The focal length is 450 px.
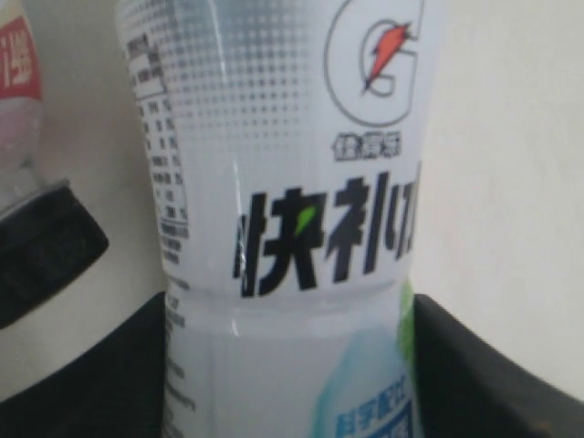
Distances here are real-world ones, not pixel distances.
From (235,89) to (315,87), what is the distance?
14 millimetres

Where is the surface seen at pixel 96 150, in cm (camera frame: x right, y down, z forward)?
(-5.7, -1.5, 13.2)

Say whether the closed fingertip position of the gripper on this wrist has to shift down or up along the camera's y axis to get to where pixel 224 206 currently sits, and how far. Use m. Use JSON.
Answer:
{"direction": "up", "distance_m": 0.033}

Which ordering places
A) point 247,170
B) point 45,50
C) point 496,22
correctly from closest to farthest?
point 247,170
point 45,50
point 496,22

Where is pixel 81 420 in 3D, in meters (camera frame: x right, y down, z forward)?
(-0.030, 0.031, 0.065)

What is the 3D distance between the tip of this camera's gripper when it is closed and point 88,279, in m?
0.065

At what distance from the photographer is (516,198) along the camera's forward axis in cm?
16.6

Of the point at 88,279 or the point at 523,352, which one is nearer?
the point at 88,279

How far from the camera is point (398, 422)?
94mm

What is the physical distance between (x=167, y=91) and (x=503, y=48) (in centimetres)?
12.9

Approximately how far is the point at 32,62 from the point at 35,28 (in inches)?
1.28

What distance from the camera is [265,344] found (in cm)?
8.2

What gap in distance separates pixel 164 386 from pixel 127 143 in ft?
0.233

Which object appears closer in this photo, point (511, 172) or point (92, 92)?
point (92, 92)

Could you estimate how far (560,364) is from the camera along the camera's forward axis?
0.179 meters

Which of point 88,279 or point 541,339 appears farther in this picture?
point 541,339

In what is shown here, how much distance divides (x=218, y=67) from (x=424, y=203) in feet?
0.344

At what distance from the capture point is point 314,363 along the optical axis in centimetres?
8.4

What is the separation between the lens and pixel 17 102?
9.5 cm

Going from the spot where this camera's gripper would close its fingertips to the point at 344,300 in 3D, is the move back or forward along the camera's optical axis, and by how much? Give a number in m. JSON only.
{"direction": "back", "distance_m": 0.033}

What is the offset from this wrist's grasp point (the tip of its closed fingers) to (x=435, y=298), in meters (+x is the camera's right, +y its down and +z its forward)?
(0.051, 0.002, 0.043)

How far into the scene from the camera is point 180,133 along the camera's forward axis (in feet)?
0.259

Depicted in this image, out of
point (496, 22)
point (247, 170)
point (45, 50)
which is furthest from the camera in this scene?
point (496, 22)

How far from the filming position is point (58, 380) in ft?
0.249

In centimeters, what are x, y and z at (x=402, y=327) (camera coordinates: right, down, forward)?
(2.5, 2.7, 9.8)

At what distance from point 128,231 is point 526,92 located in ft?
0.473

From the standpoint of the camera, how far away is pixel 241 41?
0.240ft
